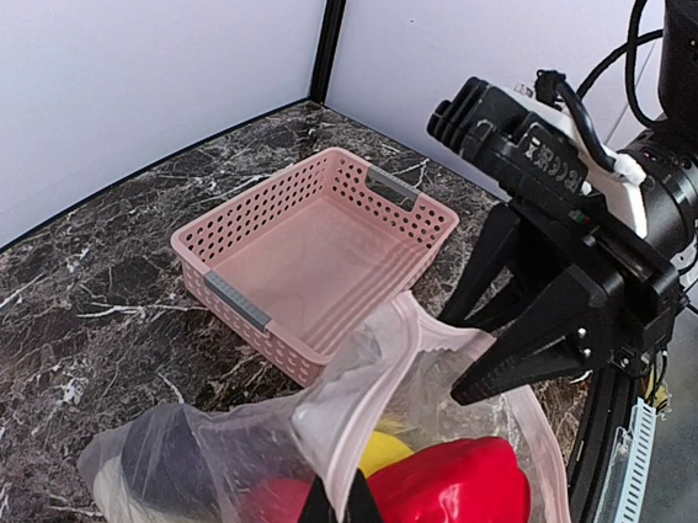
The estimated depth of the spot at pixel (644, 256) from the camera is 134 millimetres.
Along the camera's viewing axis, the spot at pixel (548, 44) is 612 millimetres out.
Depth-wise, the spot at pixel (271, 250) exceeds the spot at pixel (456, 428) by 318 millimetres.
